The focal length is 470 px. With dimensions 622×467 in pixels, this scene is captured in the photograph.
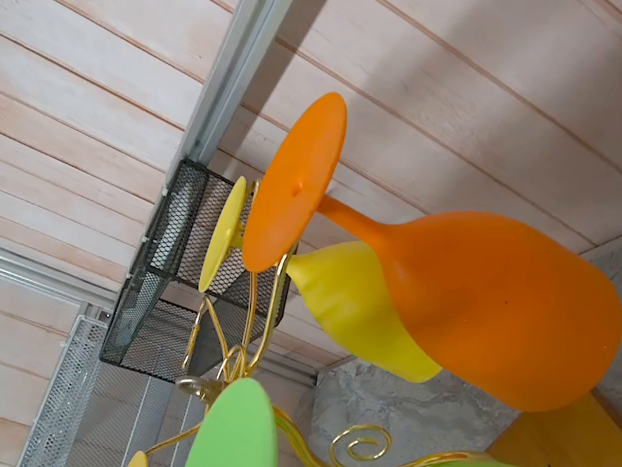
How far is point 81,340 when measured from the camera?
692mm

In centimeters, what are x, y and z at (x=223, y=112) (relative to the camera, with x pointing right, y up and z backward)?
(-7.4, 9.1, -39.3)

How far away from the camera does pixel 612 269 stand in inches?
17.59

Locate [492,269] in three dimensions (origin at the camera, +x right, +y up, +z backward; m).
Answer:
(0.083, -0.016, -0.226)

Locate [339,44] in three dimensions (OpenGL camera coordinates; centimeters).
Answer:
(2.0, 13.5, -38.4)

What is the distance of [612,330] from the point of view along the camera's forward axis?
0.242 metres

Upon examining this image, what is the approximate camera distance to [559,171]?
1.441ft

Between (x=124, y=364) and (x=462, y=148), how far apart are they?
1.652 ft

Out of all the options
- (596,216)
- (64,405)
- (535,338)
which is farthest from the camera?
(64,405)

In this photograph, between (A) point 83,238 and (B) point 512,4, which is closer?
(B) point 512,4

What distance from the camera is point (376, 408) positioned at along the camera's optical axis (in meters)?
0.681

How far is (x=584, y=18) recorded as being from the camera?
34.0 cm

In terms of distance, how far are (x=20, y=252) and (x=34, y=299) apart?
0.074m

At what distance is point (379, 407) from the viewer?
674 mm

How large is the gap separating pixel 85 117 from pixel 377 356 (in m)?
0.379

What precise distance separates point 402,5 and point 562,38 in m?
0.112

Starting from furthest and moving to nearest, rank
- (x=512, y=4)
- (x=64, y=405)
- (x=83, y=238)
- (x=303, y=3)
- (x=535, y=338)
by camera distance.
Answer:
1. (x=83, y=238)
2. (x=64, y=405)
3. (x=303, y=3)
4. (x=512, y=4)
5. (x=535, y=338)

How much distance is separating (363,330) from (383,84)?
0.644 feet

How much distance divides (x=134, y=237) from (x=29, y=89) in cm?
22.8

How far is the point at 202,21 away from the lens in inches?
15.37

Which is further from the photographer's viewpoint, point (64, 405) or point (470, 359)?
point (64, 405)

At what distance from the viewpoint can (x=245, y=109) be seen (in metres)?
0.446

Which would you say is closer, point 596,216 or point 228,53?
point 228,53
